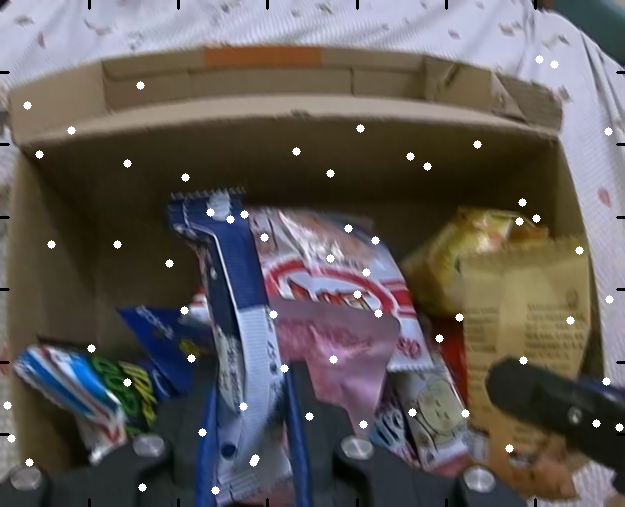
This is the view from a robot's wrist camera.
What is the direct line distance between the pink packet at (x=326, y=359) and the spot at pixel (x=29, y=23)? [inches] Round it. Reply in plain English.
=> About 23 inches, straight-line.
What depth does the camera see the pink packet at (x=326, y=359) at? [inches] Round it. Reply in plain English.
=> 6 inches from the camera.
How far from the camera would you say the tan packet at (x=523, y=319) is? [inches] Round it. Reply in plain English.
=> Close to 5 inches.
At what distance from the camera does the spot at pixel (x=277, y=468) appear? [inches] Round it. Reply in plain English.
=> Approximately 4 inches.
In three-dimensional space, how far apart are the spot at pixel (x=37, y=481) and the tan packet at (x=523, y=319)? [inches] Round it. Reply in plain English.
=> That's roughly 6 inches.
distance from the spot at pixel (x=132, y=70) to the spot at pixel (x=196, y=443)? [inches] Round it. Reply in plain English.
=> About 12 inches, straight-line.
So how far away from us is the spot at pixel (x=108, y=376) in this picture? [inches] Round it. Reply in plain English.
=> Estimated at 5 inches.
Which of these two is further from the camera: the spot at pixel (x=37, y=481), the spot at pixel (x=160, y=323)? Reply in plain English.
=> The spot at pixel (x=160, y=323), it's more distant.
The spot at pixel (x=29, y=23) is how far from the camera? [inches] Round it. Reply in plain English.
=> About 16 inches from the camera.
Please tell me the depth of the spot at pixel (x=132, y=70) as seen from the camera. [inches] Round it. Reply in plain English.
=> Roughly 11 inches.
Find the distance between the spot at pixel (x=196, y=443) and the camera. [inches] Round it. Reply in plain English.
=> Somewhere near 3 inches.
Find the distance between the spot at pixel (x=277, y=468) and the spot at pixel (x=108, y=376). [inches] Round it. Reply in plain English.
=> Best guess: 3 inches.
